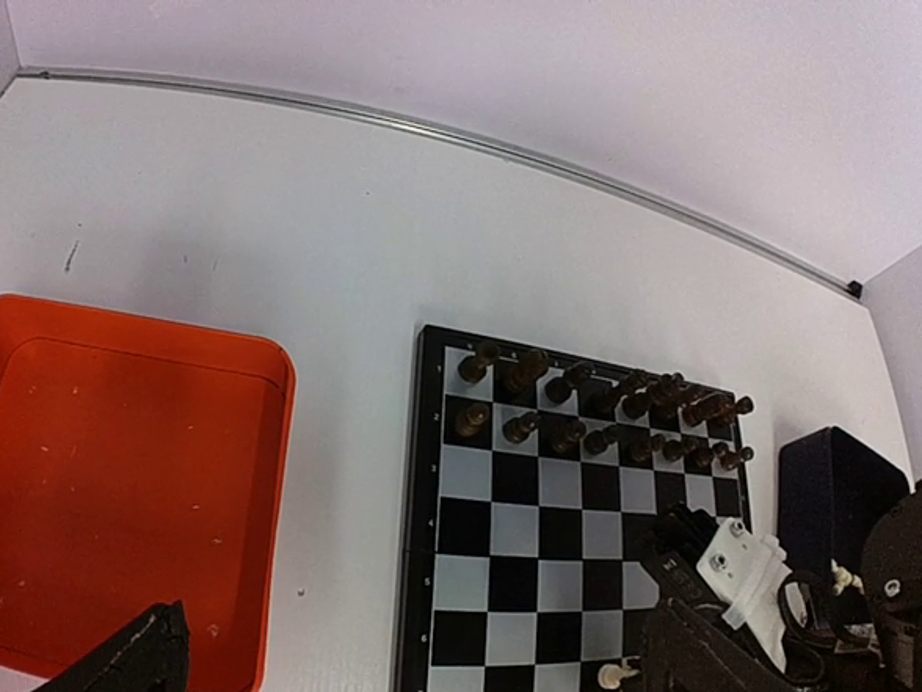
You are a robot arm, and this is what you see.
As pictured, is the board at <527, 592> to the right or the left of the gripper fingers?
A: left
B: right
B
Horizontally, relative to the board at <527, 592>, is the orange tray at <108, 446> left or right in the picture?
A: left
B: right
A
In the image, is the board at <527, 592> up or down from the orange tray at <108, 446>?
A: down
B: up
A
